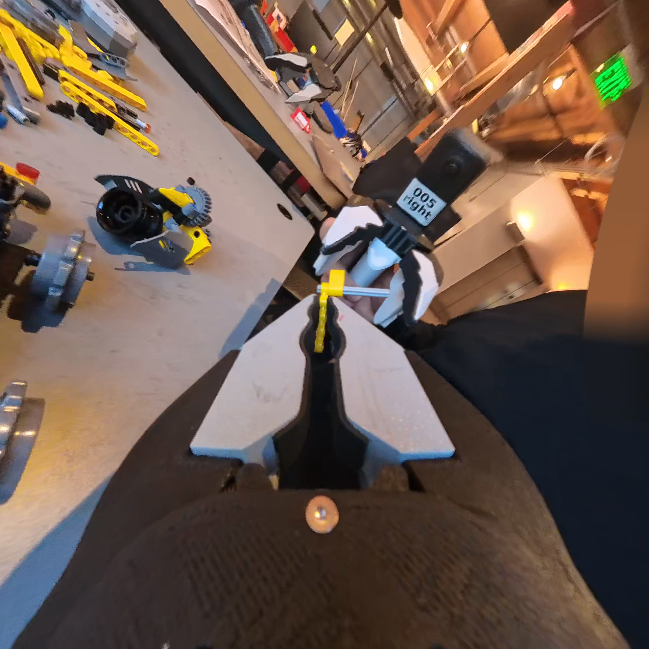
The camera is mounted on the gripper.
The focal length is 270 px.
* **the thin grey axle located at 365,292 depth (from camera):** 15 cm
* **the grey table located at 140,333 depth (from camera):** 16 cm
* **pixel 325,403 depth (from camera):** 23 cm
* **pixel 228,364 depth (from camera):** 9 cm
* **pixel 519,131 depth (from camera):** 471 cm
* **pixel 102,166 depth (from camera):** 21 cm
